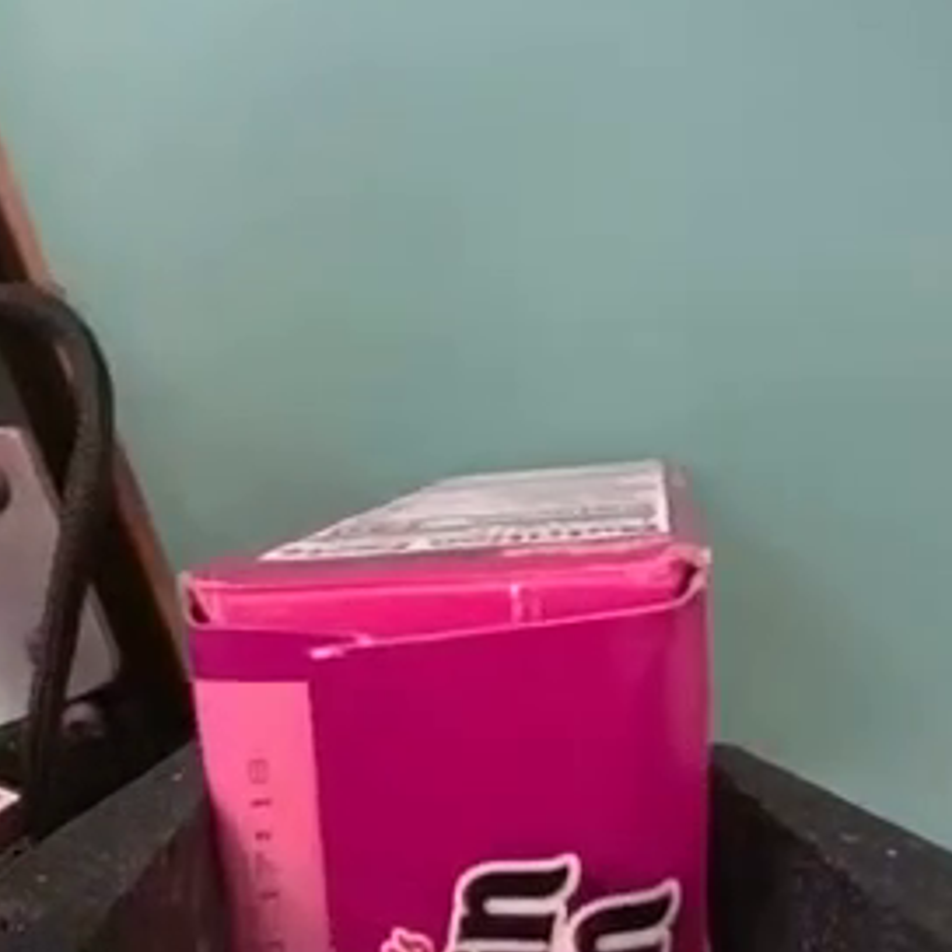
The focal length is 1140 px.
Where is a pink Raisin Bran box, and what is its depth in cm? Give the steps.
Pixel: (456, 652)
Edge pixels: (220, 848), (703, 837)
Span in pixels = sqrt((703 - 220)**2 + (848 - 837)**2) = 483 px
Real span ~ 3.6 cm
Depth = focal length * real span / span in pixels = 1140 * 3.6 / 483 = 8.5 cm
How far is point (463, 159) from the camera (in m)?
0.192
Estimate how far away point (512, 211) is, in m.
0.192
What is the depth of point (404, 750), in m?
0.082
